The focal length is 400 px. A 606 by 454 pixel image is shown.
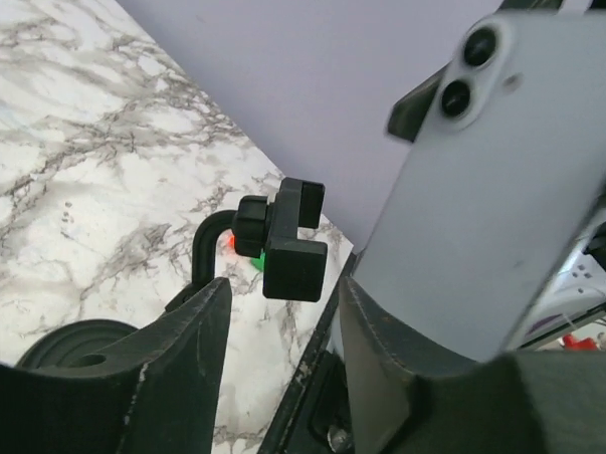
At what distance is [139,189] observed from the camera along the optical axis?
431mm

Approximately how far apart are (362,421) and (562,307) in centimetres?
41.7

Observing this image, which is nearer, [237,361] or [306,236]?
[237,361]

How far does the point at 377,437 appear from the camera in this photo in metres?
0.07

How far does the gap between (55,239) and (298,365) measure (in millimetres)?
268

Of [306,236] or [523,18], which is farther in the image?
[306,236]

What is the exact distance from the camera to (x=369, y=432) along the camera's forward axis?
0.271ft

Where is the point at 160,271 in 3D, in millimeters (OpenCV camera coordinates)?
(-139, 44, 382)

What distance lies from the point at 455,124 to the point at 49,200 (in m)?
0.35

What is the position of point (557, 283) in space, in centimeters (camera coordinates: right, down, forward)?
(7.2, 1.6, 11.0)

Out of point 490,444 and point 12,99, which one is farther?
point 12,99

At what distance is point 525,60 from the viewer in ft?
0.40

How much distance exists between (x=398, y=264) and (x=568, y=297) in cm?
36.0

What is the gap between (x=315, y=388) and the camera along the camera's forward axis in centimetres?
42.3

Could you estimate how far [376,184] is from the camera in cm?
67.6

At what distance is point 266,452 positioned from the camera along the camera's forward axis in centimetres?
33.9

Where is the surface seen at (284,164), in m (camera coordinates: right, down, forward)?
(-0.032, -0.112, 0.710)

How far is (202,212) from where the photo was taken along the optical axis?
478mm

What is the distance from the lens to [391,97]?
0.61 m

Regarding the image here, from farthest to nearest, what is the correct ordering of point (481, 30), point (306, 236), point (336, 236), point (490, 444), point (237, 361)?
point (336, 236), point (306, 236), point (237, 361), point (481, 30), point (490, 444)

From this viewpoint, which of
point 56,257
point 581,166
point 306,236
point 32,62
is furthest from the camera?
point 306,236

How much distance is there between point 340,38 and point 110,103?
347 millimetres

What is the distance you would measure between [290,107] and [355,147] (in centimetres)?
12.7
